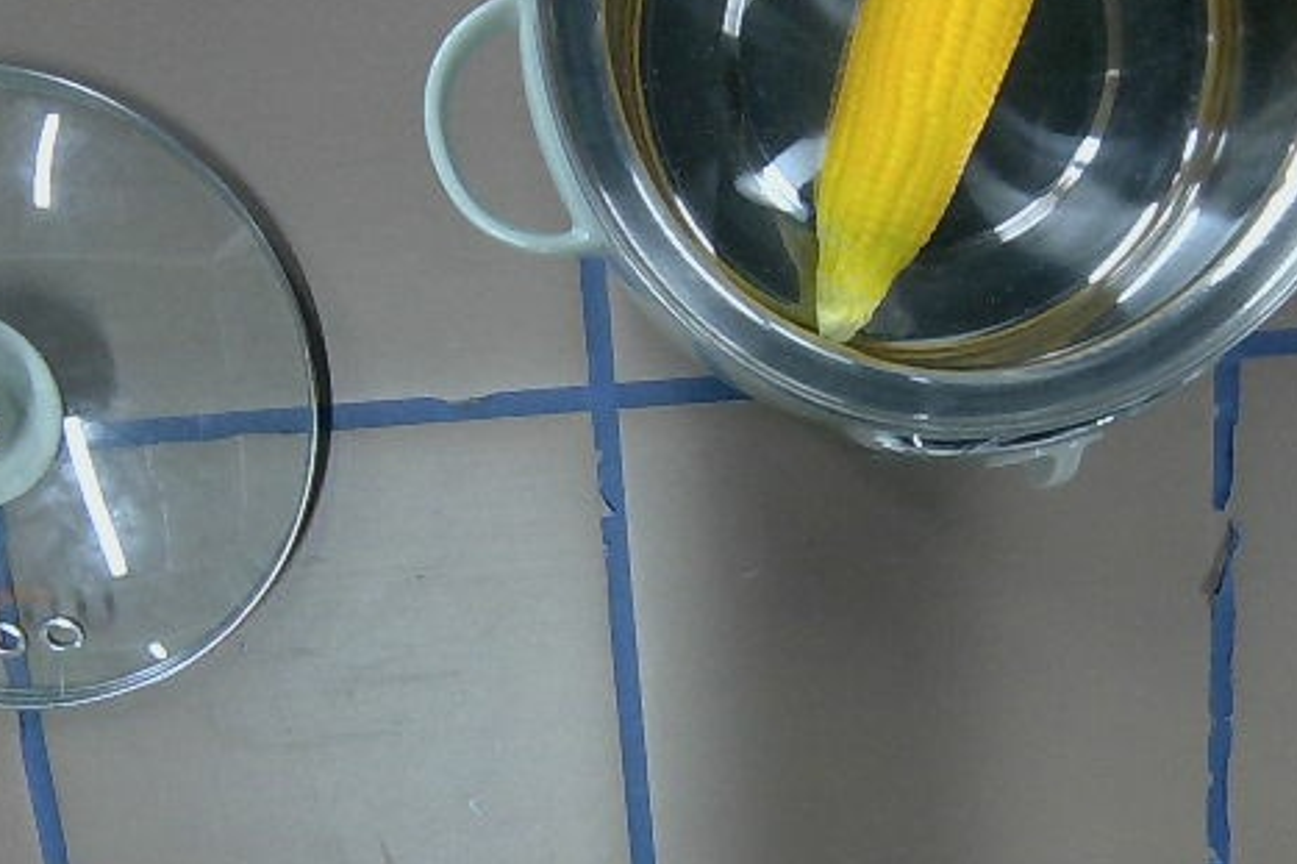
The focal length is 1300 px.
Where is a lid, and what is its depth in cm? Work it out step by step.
Pixel: (40, 384)
Opposite edges: (62, 79), (62, 704)
Size in pixels = 704 - 79 = 625 px
True size: about 23.2 cm
Depth = focal length * true size / size in pixels = 1300 * 23.2 / 625 = 48.3 cm
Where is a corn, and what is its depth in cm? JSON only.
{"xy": [915, 104], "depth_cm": 39.1}
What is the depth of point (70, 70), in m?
0.46
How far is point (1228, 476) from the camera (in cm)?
50.3
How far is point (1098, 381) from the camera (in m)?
0.37
